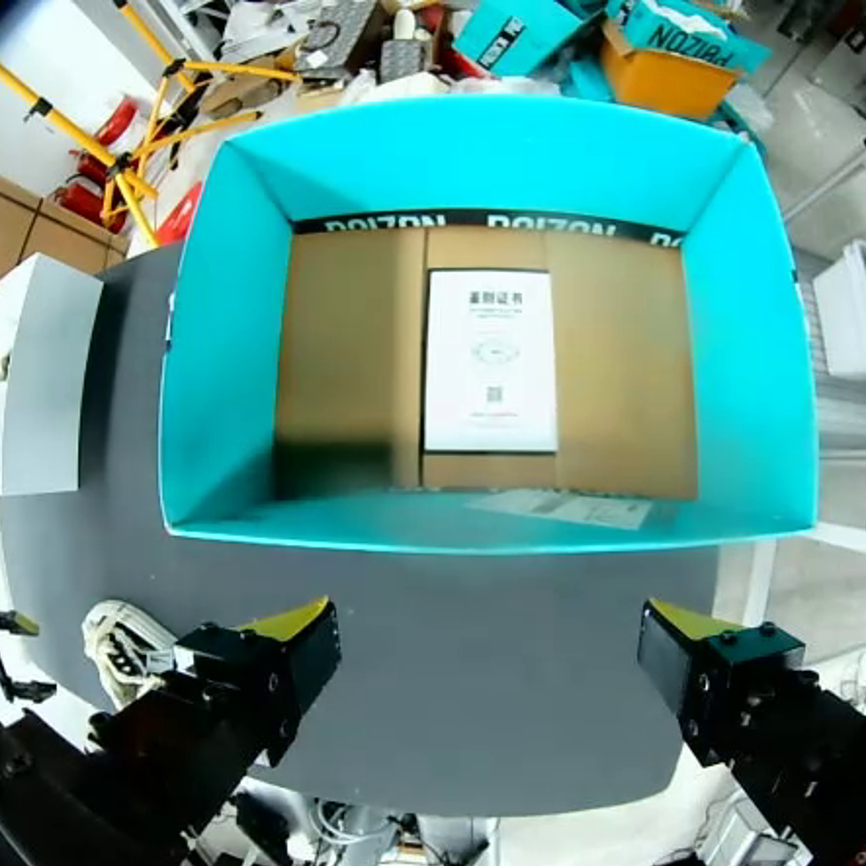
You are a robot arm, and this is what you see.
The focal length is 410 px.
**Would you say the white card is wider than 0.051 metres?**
yes

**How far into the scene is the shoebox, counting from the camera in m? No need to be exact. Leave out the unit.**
0.24

